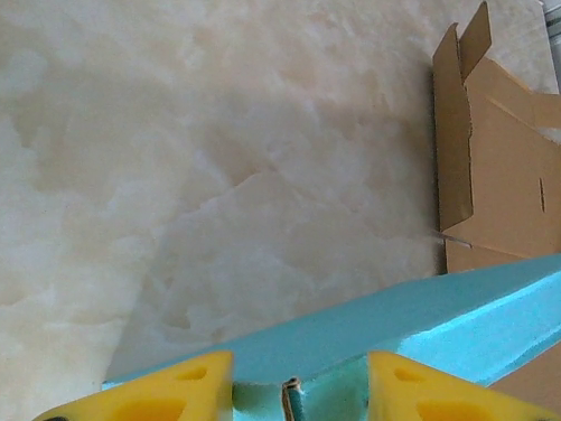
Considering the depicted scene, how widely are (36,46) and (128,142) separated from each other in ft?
0.17

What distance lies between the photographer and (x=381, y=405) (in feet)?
0.24

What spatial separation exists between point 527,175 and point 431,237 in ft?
0.63

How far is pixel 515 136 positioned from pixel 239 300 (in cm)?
36.6

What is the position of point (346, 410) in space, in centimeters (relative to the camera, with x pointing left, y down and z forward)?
(-1.3, 3.9, 8.5)

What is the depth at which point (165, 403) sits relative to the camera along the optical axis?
0.235 ft

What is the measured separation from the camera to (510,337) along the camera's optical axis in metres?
0.13

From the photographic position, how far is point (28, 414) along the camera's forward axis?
0.532 ft

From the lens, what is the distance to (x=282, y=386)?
79 millimetres

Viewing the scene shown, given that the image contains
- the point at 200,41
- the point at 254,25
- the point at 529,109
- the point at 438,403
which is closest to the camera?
the point at 438,403

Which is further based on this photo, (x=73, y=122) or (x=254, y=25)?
(x=254, y=25)

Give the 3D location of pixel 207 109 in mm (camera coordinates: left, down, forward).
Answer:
(38, -53, 232)

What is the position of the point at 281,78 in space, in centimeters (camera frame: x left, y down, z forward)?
(-0.1, -7.9, 26.6)

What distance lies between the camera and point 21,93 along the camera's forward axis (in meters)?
0.18

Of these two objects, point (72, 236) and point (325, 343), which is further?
point (72, 236)

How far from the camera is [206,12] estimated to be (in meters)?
0.24

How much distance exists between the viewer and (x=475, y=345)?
118 mm

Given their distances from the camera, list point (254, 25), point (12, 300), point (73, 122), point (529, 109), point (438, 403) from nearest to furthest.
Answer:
point (438, 403) → point (12, 300) → point (73, 122) → point (254, 25) → point (529, 109)

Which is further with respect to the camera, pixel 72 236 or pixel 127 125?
pixel 127 125

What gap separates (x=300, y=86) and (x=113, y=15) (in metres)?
0.11

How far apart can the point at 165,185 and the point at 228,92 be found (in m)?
0.07

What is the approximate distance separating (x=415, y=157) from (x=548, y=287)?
19.8cm

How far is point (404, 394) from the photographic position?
0.07 m
